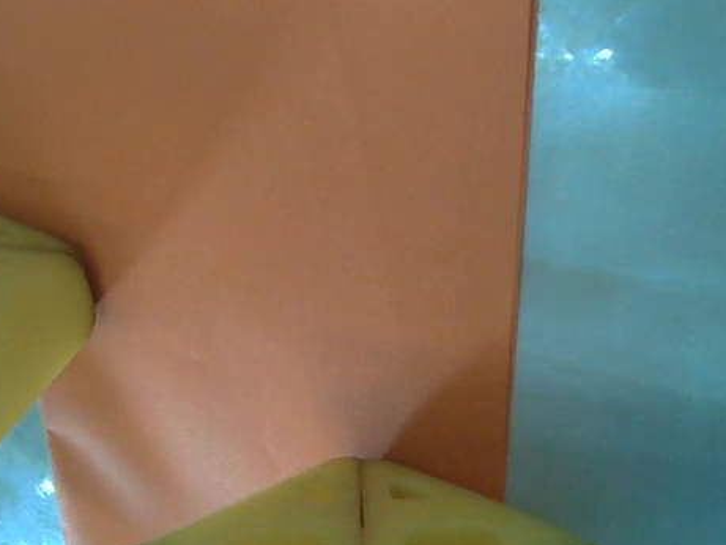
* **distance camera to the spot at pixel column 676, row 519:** 7 centimeters
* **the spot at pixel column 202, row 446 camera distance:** 11 centimeters
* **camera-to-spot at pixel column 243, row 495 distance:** 11 centimeters
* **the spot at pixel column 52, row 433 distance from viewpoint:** 13 centimeters
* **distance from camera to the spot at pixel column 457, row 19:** 7 centimeters
